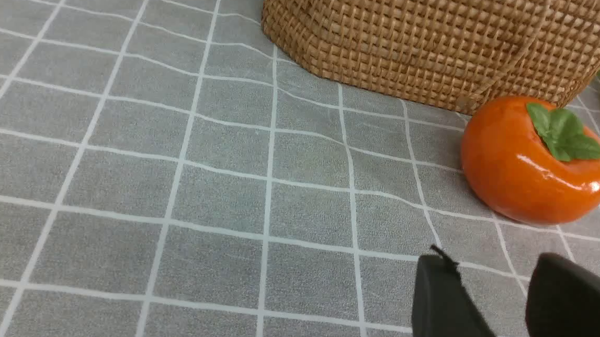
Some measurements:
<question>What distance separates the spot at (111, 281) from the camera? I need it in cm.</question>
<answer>roughly 19.9 cm</answer>
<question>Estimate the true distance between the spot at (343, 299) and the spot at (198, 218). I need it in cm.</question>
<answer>roughly 8.1 cm</answer>
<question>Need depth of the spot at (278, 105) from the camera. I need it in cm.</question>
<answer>roughly 31.2 cm</answer>
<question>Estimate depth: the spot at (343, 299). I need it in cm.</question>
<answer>roughly 22.7 cm</answer>
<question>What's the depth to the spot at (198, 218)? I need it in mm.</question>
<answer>roughly 234 mm</answer>
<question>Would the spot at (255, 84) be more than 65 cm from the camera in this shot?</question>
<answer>no</answer>
